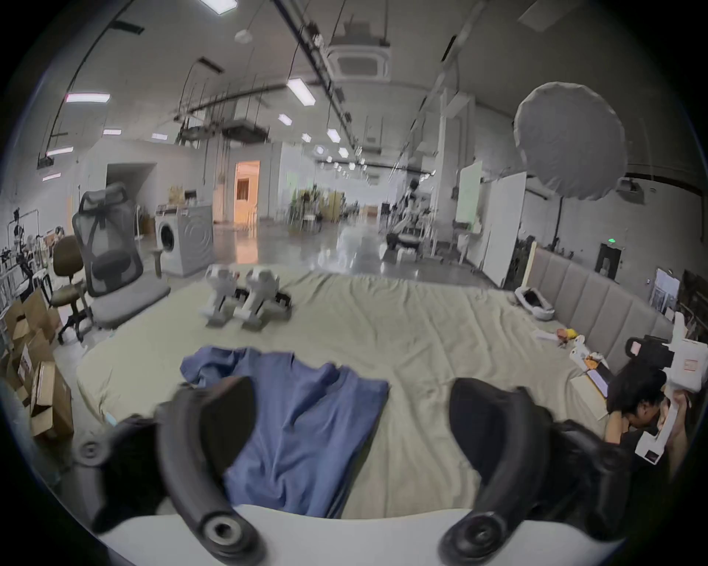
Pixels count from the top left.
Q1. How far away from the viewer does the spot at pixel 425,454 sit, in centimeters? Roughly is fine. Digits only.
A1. 29

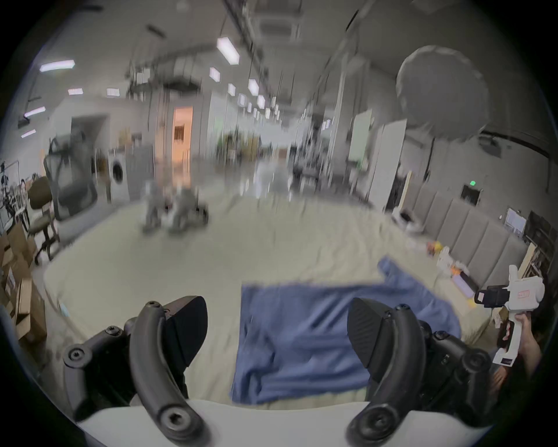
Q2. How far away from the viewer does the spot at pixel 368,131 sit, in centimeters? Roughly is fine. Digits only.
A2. 325

